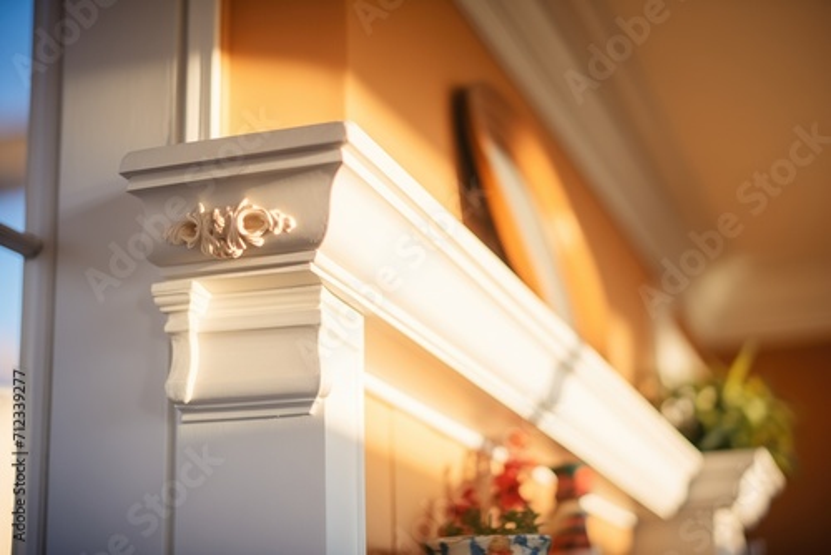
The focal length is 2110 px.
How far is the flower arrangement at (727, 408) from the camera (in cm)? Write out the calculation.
Opposite edges: (727, 369), (790, 473)
Physical span: about 20.5 cm
Span in pixels = sqrt((790 - 727)^2 + (473 - 369)^2) = 122 px
Depth = focal length * physical span / span in pixels = 2110 * 20.5 / 122 = 354.5 cm
